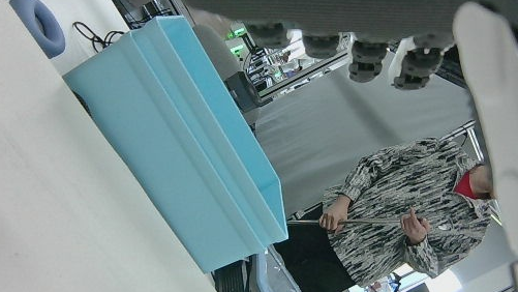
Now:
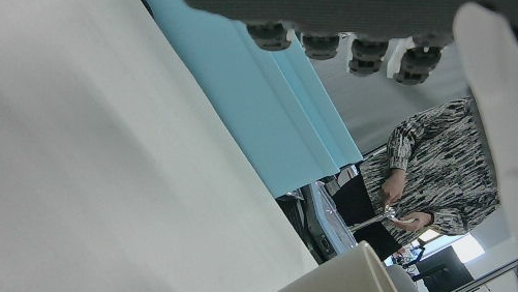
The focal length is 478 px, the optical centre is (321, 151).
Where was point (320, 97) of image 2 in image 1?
[246, 184]
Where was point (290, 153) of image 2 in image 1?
[219, 234]
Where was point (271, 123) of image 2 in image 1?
[201, 207]
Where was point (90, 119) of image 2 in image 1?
out of view
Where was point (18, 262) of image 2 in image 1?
out of view
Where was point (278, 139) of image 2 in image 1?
[208, 221]
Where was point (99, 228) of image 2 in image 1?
out of view
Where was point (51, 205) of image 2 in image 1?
out of view
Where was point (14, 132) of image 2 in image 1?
out of view
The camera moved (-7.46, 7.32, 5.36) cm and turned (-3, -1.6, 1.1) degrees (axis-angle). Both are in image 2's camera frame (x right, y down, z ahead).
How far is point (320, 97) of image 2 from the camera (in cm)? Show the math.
In image 1: (246, 184)
Lens distortion: small
Corrected for the turn = (246, 184) rotated by (3, 1.6, -1.1) degrees = (260, 160)
Disparity in y = 160 − 97 = 63 px
Pixels from centre = 160 − 151 = 9 px
Depth = (focal length × move down − pixels from centre × move ahead) / disparity = (478 × 7.32 − 9 × 5.36) / 63 = (3498.96 − 48.24) / 63 = 3450.72 / 63 = 54.8 cm
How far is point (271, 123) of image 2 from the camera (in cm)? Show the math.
In image 1: (201, 207)
Lens distortion: small
Corrected for the turn = (201, 207) rotated by (3, 1.6, -1.1) degrees = (216, 184)
Disparity in y = 184 − 123 = 61 px
Pixels from centre = 184 − 151 = 33 px
Depth = (focal length × move down − pixels from centre × move ahead) / disparity = (478 × 7.32 − 33 × 5.36) / 61 = (3498.96 − 176.88) / 61 = 3322.08 / 61 = 54.5 cm
